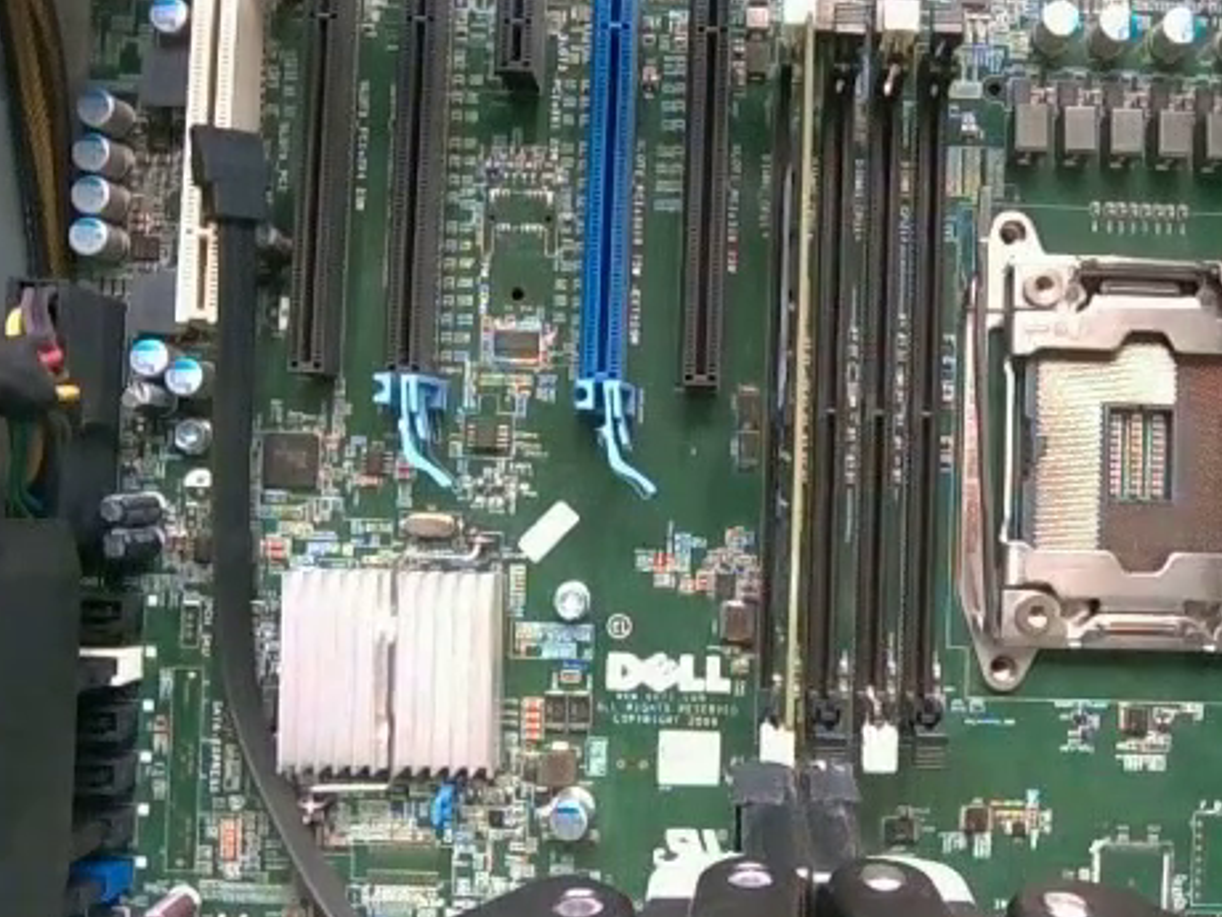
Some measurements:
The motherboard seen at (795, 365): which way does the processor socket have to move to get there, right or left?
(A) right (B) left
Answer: B
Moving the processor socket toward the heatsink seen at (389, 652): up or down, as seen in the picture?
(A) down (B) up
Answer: A
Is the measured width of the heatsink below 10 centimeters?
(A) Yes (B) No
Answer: A
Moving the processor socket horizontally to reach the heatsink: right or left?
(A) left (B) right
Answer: A
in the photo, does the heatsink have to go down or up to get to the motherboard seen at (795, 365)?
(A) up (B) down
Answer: A
